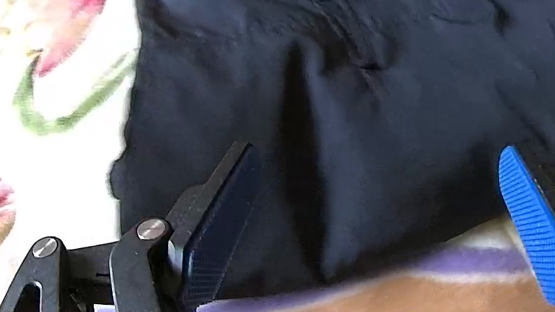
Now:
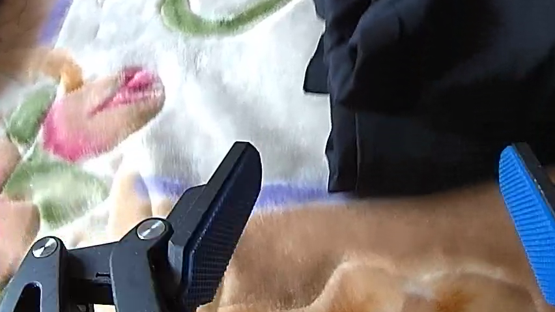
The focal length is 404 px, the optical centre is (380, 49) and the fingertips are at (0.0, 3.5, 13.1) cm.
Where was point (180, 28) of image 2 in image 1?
[29, 129]
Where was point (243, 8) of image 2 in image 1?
[78, 101]
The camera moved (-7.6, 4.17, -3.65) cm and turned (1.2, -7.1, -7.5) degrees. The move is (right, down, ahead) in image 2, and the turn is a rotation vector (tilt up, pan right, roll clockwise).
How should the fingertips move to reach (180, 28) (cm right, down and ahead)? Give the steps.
In image 1: (29, 129)
Lens distortion: too large to triangulate
Depth ~ 24.3 cm
Right of the camera ~ -13.1 cm
Down from the camera ~ -1.4 cm
Offset = (right, down, depth) - fingertips = (-13.1, -1.4, 24.3) - (0.0, 3.5, 13.1) = (-13.1, -4.9, 11.2) cm
Would the fingertips close on that exact spot? no
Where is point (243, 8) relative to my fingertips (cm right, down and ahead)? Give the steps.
In image 1: (78, 101)
Lens distortion: too large to triangulate
Depth ~ 26.1 cm
Right of the camera ~ -9.2 cm
Down from the camera ~ -2.8 cm
Offset = (right, down, depth) - fingertips = (-9.2, -2.8, 26.1) - (0.0, 3.5, 13.1) = (-9.2, -6.3, 13.0) cm
Would the fingertips close on that exact spot? no
